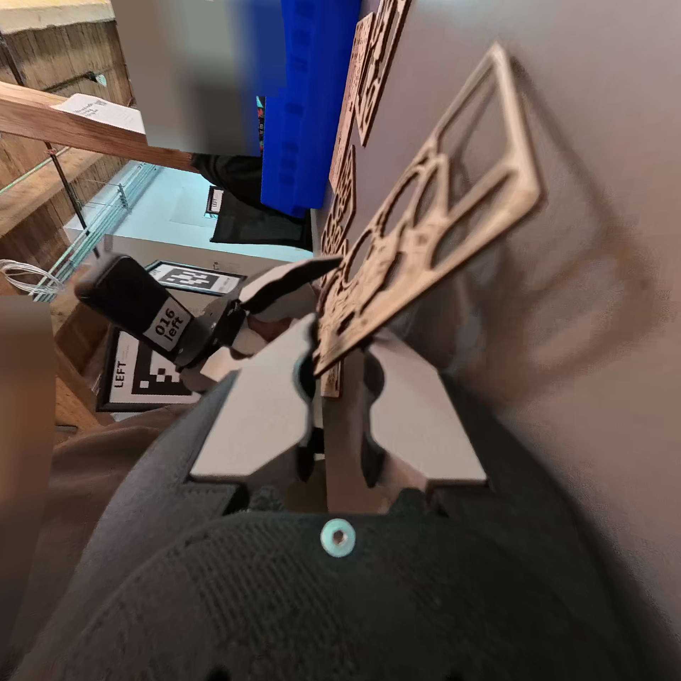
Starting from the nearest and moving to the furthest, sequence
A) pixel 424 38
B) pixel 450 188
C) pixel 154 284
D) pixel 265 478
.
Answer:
pixel 265 478 < pixel 450 188 < pixel 424 38 < pixel 154 284

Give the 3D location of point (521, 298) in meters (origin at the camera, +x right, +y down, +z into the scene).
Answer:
(0.055, -0.013, 0.088)

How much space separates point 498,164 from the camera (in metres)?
0.096

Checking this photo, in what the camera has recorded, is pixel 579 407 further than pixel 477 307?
No

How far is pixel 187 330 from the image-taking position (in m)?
0.266

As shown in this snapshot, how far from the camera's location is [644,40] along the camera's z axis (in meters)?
0.062

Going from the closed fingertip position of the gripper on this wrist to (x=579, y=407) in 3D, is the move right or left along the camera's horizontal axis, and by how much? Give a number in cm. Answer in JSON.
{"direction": "right", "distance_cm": 5.8}

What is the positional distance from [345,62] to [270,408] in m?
0.481

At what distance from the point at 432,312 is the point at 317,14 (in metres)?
0.427

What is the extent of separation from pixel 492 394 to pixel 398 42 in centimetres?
26.2

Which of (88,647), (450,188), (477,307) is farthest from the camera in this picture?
(450,188)

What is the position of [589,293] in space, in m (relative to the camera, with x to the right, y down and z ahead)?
(0.060, -0.011, 0.069)

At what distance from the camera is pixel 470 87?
0.119 m

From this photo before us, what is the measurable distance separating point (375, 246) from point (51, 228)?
501.4 cm

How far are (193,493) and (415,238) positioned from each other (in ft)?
0.297

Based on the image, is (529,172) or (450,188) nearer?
(529,172)

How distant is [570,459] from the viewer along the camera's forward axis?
0.229ft

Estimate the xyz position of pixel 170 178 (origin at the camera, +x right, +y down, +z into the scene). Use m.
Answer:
(-2.919, -2.784, 4.913)

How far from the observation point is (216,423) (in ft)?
0.247

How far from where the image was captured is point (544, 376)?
3.08 inches

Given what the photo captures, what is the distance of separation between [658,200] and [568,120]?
0.122ft

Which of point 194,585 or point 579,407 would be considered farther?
point 579,407

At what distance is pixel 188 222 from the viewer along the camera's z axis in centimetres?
431.9

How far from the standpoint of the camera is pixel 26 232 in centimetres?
310.8

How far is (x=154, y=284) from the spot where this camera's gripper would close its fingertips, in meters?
0.172

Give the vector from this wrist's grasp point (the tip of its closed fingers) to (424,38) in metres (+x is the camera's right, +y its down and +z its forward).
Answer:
(0.050, -0.164, 0.016)

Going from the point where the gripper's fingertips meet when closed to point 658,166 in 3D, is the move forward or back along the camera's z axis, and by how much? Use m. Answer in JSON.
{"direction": "back", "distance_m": 0.094}
